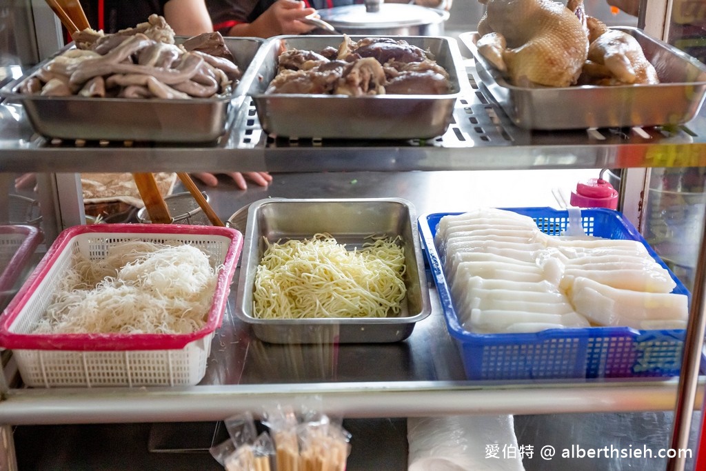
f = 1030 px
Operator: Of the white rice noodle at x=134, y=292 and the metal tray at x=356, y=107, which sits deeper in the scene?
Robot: the white rice noodle
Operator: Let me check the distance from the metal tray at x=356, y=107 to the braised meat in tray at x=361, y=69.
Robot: 5.5 cm
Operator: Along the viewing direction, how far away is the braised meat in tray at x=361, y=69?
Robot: 113.5 cm
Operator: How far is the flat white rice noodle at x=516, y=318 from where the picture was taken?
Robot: 126.2 cm
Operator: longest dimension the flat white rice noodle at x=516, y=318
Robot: 14.8 cm
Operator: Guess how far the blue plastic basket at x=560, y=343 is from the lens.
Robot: 125.5 cm
